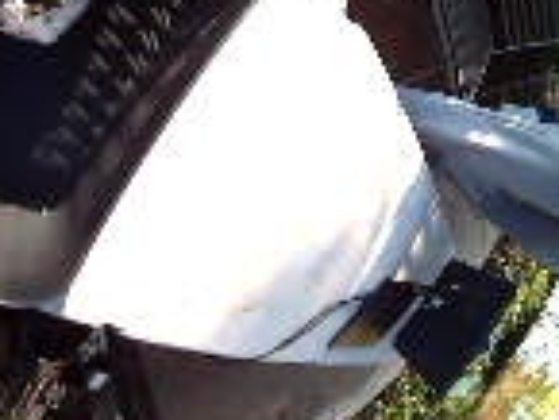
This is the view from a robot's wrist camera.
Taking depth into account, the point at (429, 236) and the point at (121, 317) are 84.7 centimeters apart.
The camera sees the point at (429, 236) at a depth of 87.0 centimeters.
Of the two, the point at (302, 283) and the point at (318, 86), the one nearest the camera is the point at (318, 86).
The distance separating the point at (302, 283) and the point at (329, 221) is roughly 13.4 centimeters.
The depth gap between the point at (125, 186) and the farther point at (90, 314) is 19.6 centimeters.
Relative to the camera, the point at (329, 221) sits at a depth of 52.5 centimeters.
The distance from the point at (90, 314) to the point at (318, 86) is 45.3 centimeters.
